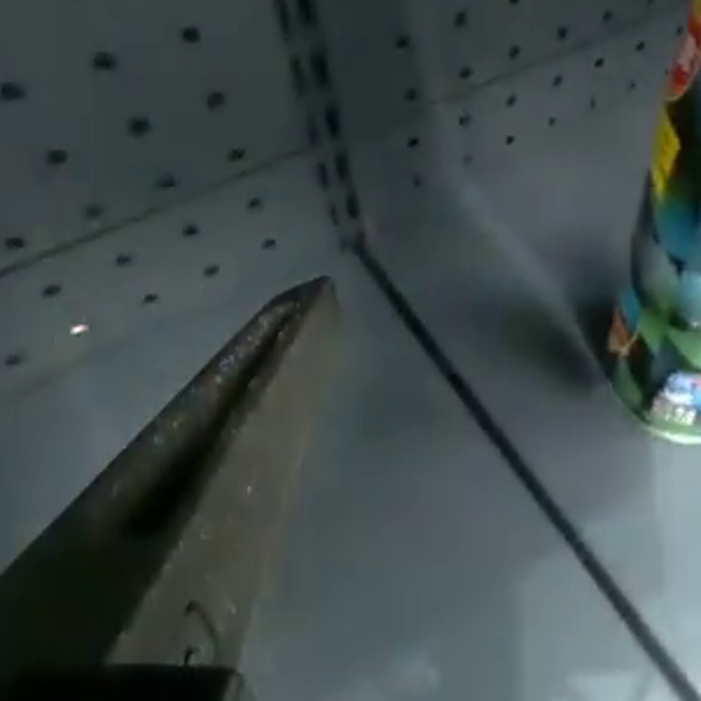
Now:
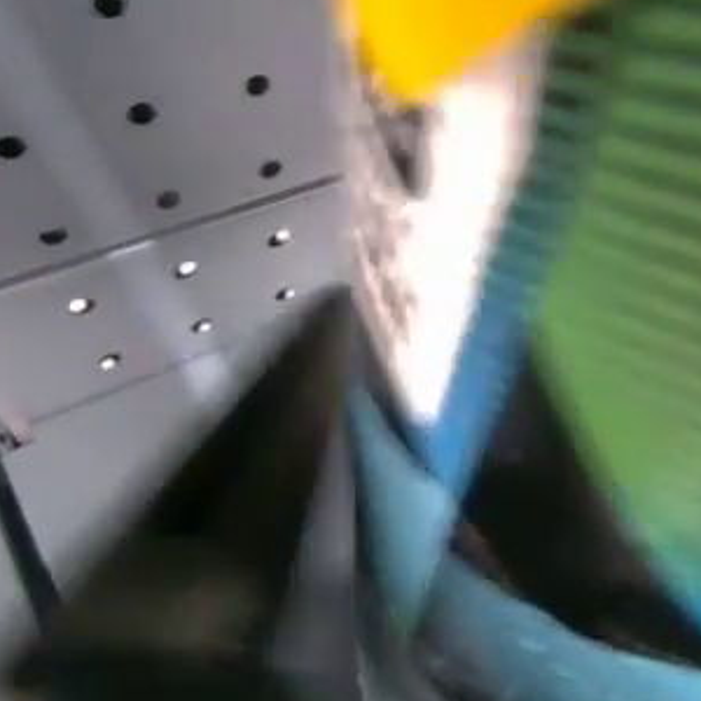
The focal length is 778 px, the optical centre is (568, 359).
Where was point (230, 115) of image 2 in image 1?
[500, 17]
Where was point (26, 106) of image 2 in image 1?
[414, 16]
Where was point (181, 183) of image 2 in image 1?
[471, 60]
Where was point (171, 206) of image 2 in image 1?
[464, 75]
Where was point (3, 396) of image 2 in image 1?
[369, 198]
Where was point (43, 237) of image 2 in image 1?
[403, 95]
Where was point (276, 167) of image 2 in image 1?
[517, 50]
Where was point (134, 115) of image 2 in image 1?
[458, 18]
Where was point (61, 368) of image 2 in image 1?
[397, 182]
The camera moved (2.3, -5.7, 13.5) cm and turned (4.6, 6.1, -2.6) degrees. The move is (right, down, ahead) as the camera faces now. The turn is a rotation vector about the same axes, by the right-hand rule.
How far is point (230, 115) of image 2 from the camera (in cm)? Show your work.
Same point in image 1: (500, 17)
Lens distortion: small
Corrected for the turn = (500, 17) rotated by (-4.6, -6.1, 2.6) degrees = (433, 81)
Shift in x = 433 − 230 = 203 px
Pixels from centre = 433 − 568 = -135 px
Depth = (focal length × move right − pixels from centre × move ahead) ÷ shift = (778 × 2.3 − (-135) × 13.5) ÷ 203 = (1789.4 − (-1822.5)) ÷ 203 = 3611.9 ÷ 203 = 17.8 cm
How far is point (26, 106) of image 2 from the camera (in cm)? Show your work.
Same point in image 1: (414, 16)
Lens distortion: small
Corrected for the turn = (414, 16) rotated by (-4.6, -6.1, 2.6) degrees = (347, 72)
Shift in x = 347 − 26 = 321 px
Pixels from centre = 347 − 568 = -221 px
Depth = (focal length × move right − pixels from centre × move ahead) ÷ shift = (778 × 2.3 − (-221) × 13.5) ÷ 321 = (1789.4 − (-2983.5)) ÷ 321 = 4772.9 ÷ 321 = 14.9 cm
